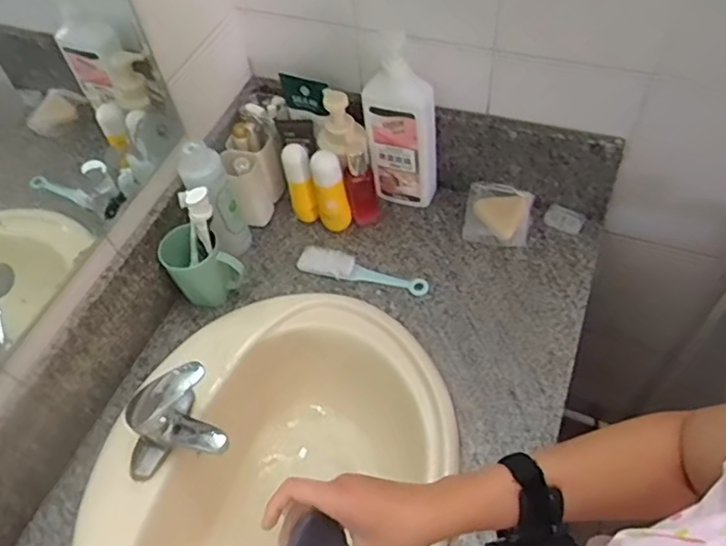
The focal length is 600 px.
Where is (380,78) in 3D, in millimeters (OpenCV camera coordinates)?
(23, -264, 822)

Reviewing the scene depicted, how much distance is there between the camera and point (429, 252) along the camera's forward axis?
93.7 cm

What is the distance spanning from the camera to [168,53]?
3.194 feet

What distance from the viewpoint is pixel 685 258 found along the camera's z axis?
0.96 m

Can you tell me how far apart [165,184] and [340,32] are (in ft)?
1.08

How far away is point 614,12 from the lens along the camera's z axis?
71.7 centimetres

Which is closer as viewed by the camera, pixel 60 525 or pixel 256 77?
pixel 60 525

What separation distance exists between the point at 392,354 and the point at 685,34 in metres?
0.54

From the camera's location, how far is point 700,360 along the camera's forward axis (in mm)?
1189

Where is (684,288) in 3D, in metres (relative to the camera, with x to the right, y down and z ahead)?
(0.544, 0.026, 1.022)

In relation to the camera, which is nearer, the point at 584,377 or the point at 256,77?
the point at 256,77

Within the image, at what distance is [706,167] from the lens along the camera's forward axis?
0.82m

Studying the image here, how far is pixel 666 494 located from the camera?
0.48 metres

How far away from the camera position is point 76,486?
780 mm

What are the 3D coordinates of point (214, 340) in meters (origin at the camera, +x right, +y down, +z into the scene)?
(-0.215, 0.098, 0.871)

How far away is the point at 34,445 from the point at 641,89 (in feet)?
2.86

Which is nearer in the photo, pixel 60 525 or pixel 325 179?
pixel 60 525

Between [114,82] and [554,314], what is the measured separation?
801mm

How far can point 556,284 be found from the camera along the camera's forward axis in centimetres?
87.9

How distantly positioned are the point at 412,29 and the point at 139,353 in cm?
58.7

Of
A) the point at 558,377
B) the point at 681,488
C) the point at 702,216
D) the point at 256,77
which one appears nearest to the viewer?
the point at 681,488

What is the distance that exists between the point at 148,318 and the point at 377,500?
514mm

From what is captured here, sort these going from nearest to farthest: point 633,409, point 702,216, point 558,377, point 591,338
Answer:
1. point 558,377
2. point 702,216
3. point 591,338
4. point 633,409
